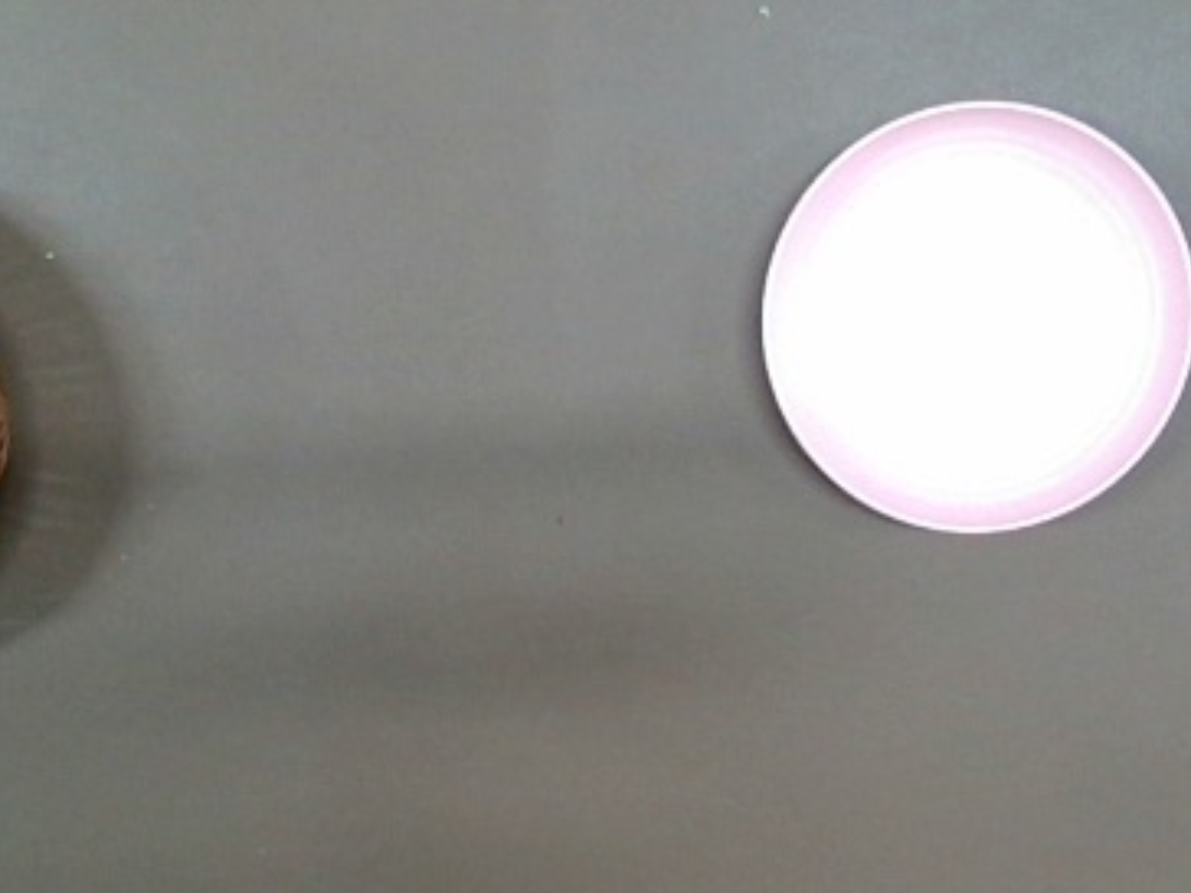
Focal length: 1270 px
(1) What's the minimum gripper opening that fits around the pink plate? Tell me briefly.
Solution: Roughly 19.8 cm.
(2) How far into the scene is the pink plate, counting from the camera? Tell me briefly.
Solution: Around 58.9 cm.
